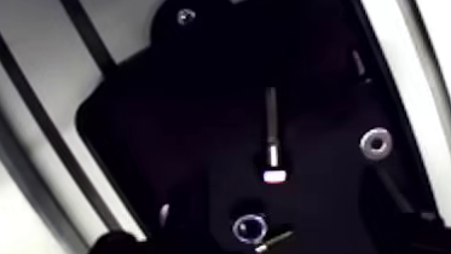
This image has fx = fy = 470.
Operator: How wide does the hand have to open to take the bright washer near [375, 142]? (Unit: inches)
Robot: 0.7 in
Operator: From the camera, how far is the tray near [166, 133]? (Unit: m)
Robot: 0.238 m
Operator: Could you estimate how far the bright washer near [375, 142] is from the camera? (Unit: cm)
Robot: 22.9 cm
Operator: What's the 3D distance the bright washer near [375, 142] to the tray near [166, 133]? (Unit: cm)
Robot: 10.8 cm
